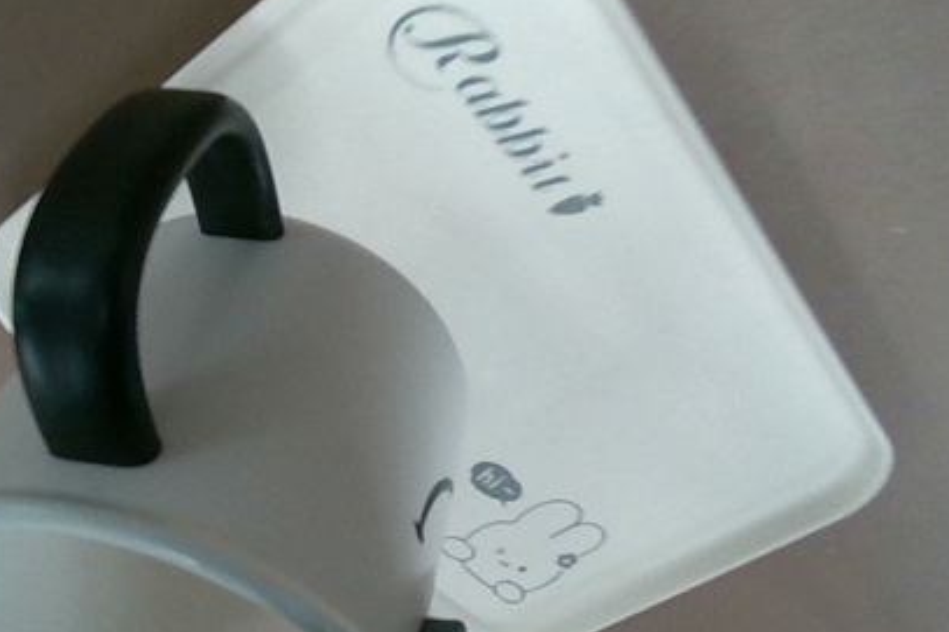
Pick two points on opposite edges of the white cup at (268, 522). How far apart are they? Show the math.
Physical span ≈ 6.9 cm
Endpoints: (14, 380), (426, 610)
Apparent span = √((426 − 14)² + (610 − 380)²) = 472 px
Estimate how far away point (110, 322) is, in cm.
10.7
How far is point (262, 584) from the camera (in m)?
0.11
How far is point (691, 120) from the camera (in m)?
0.28
